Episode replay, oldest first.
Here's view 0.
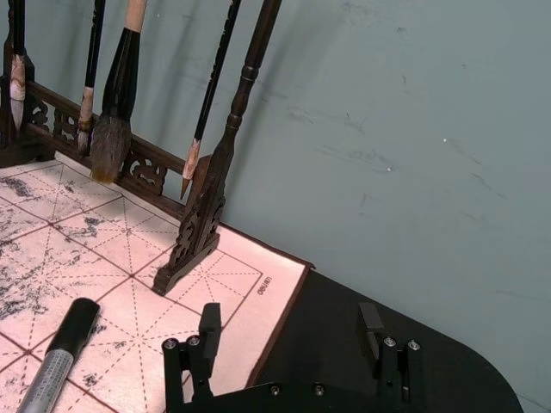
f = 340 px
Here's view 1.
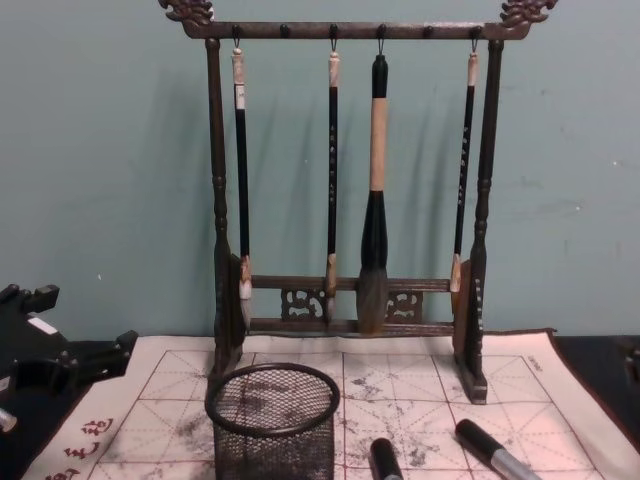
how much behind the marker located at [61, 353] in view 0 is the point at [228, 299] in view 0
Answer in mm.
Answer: 115
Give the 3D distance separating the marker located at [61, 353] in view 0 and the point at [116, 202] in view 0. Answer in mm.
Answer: 222
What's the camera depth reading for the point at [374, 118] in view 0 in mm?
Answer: 365
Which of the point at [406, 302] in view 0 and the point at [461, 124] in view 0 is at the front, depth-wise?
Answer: point at [461, 124] in view 0
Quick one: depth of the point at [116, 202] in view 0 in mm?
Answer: 411
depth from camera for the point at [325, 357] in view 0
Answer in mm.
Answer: 311
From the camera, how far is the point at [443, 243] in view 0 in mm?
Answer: 381
